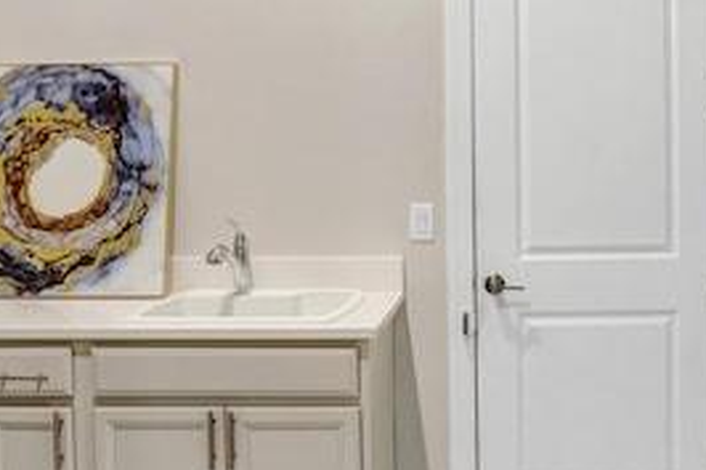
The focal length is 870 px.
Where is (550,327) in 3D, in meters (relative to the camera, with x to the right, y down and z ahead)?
(0.63, 0.30, 2.74)

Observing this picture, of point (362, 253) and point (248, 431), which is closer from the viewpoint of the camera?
point (248, 431)

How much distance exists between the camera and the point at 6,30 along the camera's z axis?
9.91ft

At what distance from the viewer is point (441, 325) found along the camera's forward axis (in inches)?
111

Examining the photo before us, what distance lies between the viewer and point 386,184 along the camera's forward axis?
9.19 feet

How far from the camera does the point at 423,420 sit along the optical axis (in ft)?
9.36

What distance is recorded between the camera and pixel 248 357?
2.34 metres

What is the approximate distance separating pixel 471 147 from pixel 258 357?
92cm

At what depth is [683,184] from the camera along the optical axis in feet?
8.56

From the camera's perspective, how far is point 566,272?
270cm

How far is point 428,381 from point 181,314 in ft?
2.57

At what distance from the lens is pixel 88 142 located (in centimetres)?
296

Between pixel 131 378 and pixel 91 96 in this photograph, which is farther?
pixel 91 96

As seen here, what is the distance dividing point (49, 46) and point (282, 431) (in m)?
1.51

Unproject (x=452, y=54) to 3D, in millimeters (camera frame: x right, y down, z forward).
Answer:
(317, -572, 2700)

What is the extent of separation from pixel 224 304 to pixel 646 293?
1316mm

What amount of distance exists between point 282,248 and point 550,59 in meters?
1.04

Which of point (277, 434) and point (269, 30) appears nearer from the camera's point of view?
point (277, 434)

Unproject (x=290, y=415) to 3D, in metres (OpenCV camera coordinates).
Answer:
(-0.14, 0.45, 2.34)

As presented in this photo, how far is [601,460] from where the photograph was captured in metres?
2.75

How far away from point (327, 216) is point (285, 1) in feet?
2.30
